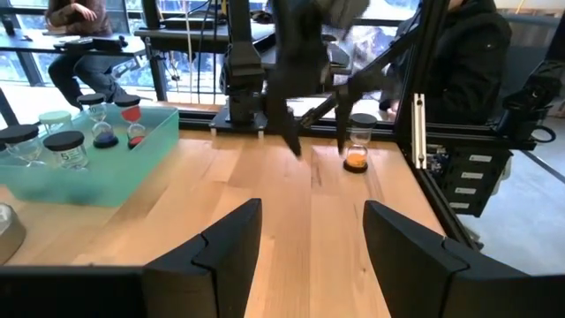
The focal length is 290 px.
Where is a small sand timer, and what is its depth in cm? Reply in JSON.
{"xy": [362, 120], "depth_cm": 48.6}
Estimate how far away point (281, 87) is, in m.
0.32
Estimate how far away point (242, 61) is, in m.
0.56
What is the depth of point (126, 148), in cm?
57.1
